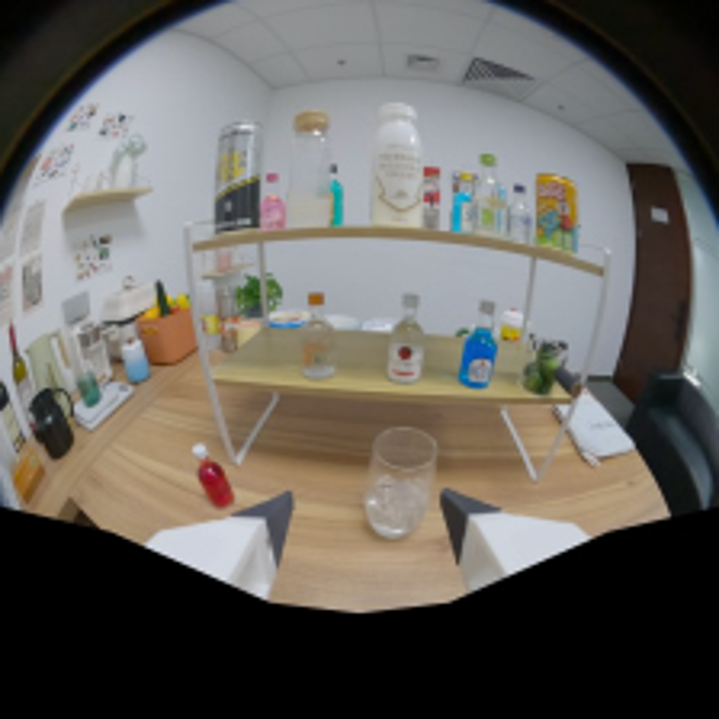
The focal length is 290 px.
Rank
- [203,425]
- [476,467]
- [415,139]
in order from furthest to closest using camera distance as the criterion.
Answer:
[203,425]
[476,467]
[415,139]

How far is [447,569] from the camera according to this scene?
0.791 ft

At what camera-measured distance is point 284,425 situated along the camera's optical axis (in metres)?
0.495

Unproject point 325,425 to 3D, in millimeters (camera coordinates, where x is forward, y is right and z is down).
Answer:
(499, -62, 116)

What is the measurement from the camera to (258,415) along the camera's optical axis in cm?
51.6

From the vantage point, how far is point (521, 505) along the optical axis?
1.024ft

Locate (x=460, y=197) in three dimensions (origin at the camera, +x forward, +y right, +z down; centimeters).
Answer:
(30.9, 13.4, -21.9)

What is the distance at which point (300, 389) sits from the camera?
31.3cm

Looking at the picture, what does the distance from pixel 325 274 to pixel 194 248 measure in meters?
1.861

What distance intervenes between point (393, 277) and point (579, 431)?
176.7 centimetres

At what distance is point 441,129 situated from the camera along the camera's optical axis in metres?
1.463

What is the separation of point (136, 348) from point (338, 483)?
2.104 feet

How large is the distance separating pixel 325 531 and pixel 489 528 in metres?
0.284

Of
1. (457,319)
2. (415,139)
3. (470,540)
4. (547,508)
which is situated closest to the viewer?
(470,540)

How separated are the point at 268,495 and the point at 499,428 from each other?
42.2cm

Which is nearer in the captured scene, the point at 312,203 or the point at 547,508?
the point at 312,203

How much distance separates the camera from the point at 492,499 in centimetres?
33.3

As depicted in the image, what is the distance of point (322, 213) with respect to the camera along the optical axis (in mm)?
257

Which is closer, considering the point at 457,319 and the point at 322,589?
the point at 322,589

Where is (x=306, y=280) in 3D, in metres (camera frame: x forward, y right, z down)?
(2.063, -0.406, -0.618)

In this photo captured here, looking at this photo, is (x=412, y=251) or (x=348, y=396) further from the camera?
(x=412, y=251)

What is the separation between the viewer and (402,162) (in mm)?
213

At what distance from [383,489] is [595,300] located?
9.034 ft
